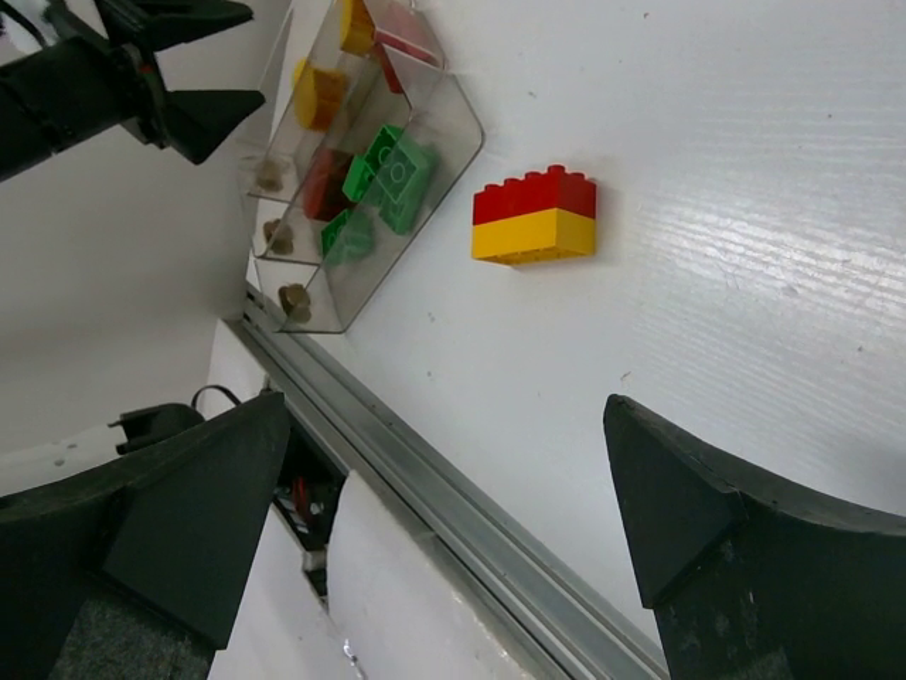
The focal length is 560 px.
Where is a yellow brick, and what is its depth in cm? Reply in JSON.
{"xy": [548, 234], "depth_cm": 27.5}
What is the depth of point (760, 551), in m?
0.070
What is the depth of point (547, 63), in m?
0.323
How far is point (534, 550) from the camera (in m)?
0.324
